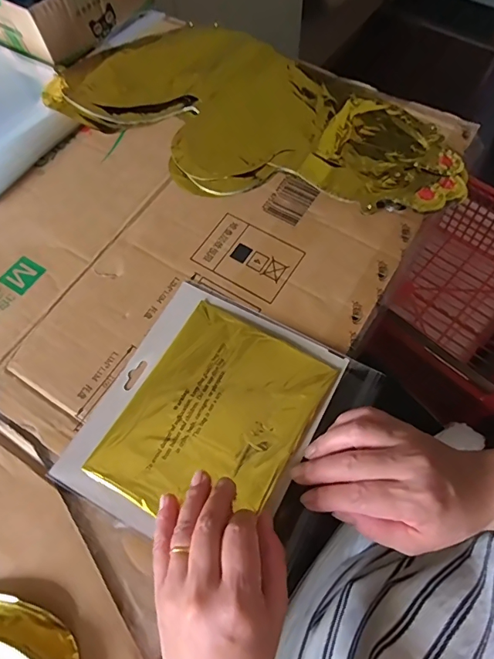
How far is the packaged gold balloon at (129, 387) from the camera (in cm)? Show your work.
Endpoints: (276, 322), (135, 532)
Real size: about 20.3 cm
Size in the image = sqrt((276 - 135)^2 + (532 - 322)^2) = 253 px
Focal length: about 440 px
Depth = focal length * real size / size in the image = 440 * 20.3 / 253 = 35.3 cm
